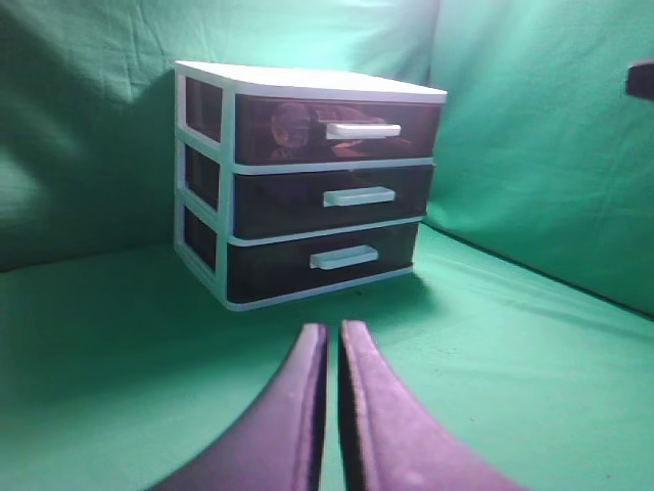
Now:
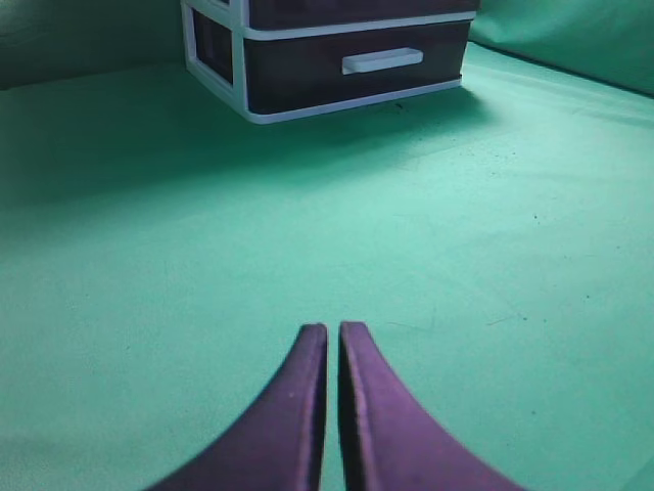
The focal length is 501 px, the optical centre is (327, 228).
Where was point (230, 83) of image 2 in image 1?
[212, 271]
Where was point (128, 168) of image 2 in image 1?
[114, 362]
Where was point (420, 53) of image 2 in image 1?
[376, 252]
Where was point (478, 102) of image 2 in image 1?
[427, 290]
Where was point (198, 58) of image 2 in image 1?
[185, 242]
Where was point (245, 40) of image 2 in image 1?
[228, 244]
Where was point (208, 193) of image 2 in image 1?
[185, 391]
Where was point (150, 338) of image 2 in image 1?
out of view
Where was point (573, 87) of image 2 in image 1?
[509, 276]
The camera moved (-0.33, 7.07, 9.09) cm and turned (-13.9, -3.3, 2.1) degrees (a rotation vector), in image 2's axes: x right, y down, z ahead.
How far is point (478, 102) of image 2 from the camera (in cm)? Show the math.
In image 1: (427, 290)
Lens distortion: small
With the camera's turn undone = (427, 290) rotated by (13.9, 3.3, -2.1) degrees = (458, 164)
Disparity in y = 164 - 102 = 62 px
Pixels from centre = 164 - 228 = -64 px
Depth = (focal length * move down - pixels from centre * move ahead) / disparity = (501 * 7.07 - (-64) * 9.09) / 62 = (3542.07 - (-581.76)) / 62 = 4123.83 / 62 = 66.5 cm
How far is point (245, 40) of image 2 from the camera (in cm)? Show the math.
In image 1: (228, 244)
Lens distortion: small
With the camera's turn undone = (228, 244) rotated by (13.9, 3.3, -2.1) degrees = (254, 124)
Disparity in y = 124 - 40 = 84 px
Pixels from centre = 124 - 228 = -104 px
Depth = (focal length * move down - pixels from centre * move ahead) / disparity = (501 * 7.07 - (-104) * 9.09) / 84 = (3542.07 - (-945.36)) / 84 = 4487.43 / 84 = 53.4 cm
